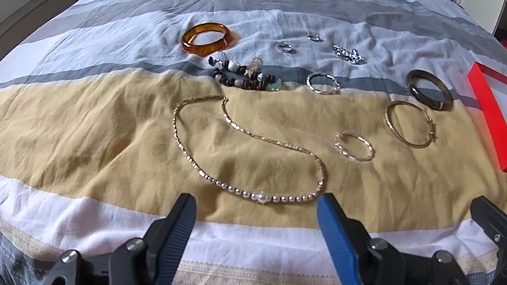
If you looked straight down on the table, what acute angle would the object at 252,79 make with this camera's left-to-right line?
30 deg
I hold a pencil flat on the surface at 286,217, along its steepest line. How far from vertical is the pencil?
90 deg
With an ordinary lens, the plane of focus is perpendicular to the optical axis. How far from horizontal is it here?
37 deg
